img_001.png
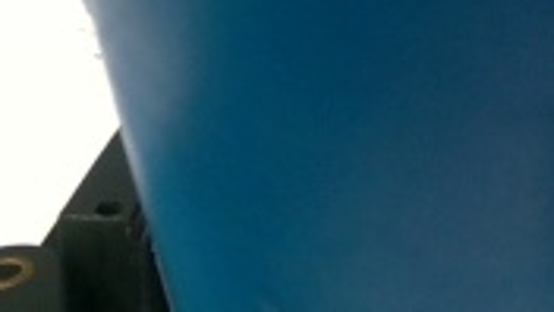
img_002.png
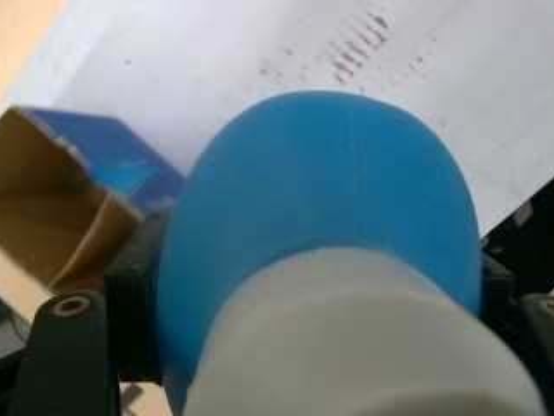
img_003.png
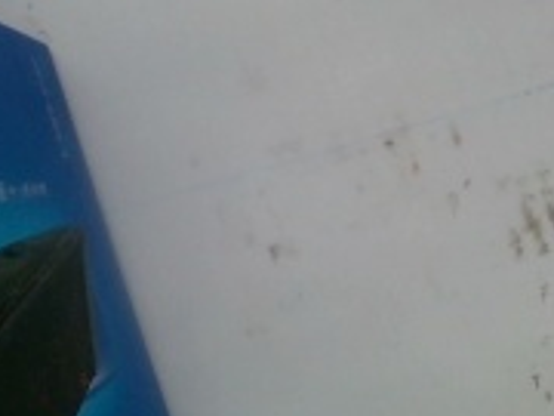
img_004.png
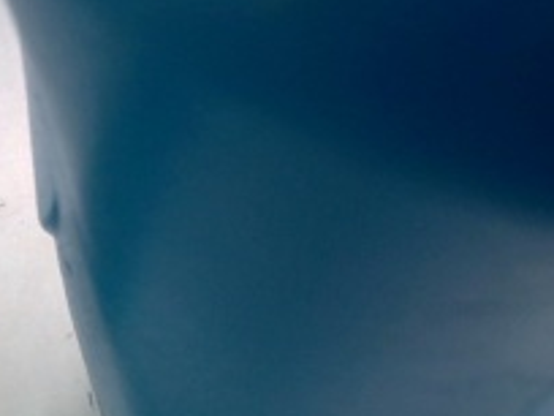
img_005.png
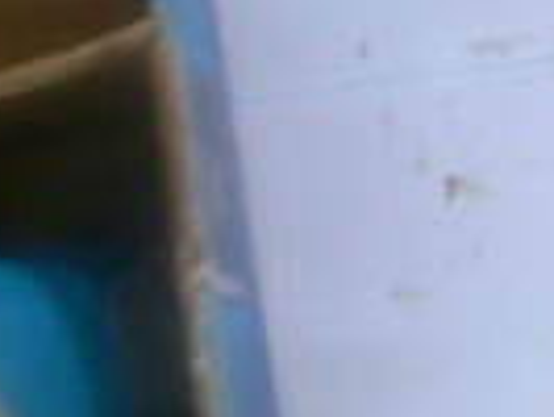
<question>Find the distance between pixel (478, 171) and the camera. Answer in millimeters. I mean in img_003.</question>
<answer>I'd say 320 mm.</answer>
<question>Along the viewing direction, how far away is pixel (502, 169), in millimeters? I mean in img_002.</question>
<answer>Looks like 409 mm.</answer>
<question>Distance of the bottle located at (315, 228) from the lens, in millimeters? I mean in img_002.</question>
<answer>Looks like 77 mm.</answer>
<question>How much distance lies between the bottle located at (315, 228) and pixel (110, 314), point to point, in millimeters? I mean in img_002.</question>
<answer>49 mm or so.</answer>
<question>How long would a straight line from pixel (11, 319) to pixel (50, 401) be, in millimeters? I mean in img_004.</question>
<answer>~32 mm</answer>
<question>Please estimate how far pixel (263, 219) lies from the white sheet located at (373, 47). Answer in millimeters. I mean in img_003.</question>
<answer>Straight line: 98 mm.</answer>
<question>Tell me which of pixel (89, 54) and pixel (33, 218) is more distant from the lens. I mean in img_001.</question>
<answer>Looks like pixel (89, 54).</answer>
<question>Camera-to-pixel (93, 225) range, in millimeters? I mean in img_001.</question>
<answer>The depth is 82 mm.</answer>
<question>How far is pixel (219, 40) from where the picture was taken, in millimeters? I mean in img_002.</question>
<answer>I'd estimate 392 mm.</answer>
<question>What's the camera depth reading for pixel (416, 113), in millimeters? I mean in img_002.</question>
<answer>I'd say 401 mm.</answer>
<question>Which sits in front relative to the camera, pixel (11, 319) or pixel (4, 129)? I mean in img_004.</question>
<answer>That would be pixel (11, 319).</answer>
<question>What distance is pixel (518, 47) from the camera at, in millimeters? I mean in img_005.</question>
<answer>Approximately 334 mm.</answer>
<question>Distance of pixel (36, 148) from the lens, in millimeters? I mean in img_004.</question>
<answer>Depth: 237 mm.</answer>
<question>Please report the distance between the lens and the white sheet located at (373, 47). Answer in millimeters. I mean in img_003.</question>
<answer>The depth is 318 mm.</answer>
